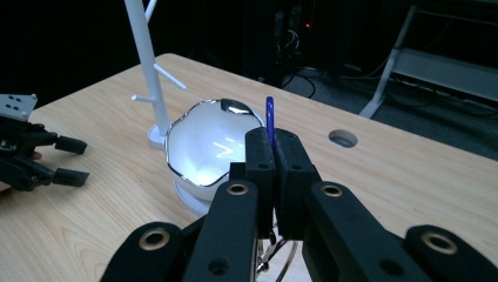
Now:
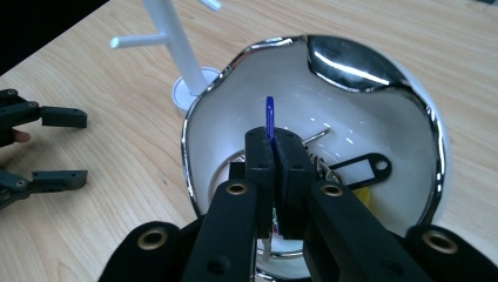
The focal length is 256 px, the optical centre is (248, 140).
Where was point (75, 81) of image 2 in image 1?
[72, 128]
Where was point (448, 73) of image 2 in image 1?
[298, 129]
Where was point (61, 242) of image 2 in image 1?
[64, 218]
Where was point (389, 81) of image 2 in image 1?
[247, 112]
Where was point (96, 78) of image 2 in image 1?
[89, 126]
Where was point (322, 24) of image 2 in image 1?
hidden
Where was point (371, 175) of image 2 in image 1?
hidden
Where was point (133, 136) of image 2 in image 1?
[118, 159]
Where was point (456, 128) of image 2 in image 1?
hidden
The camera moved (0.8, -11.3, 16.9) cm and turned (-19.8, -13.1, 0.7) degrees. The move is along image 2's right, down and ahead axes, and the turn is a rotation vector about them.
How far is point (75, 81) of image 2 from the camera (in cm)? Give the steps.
Match in image 1: (72, 128)
Lens distortion: small
Without the rotation = (72, 128) rotated by (19.8, 13.1, -0.7) degrees = (138, 43)
Disparity in x = 138 − 75 = 63 px
Pixels from centre = 138 − 248 = -110 px
Depth = (focal length × move right − pixels from centre × move ahead) ÷ disparity = (256 × 0.8 − (-110) × 16.9) ÷ 63 = (204.8 − (-1859)) ÷ 63 = 2063.8 ÷ 63 = 32.8 cm
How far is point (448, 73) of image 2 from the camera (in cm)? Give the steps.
Match in image 1: (298, 129)
Lens distortion: small
Without the rotation = (298, 129) rotated by (19.8, 13.1, -0.7) degrees = (370, 29)
Disparity in x = 370 − 448 = -78 px
Pixels from centre = 370 − 248 = 122 px
Depth = (focal length × move right − pixels from centre × move ahead) ÷ disparity = (256 × 0.8 − 122 × 16.9) ÷ (-78) = (204.8 − 2061.8) ÷ (-78) = -1857 ÷ (-78) = 23.8 cm
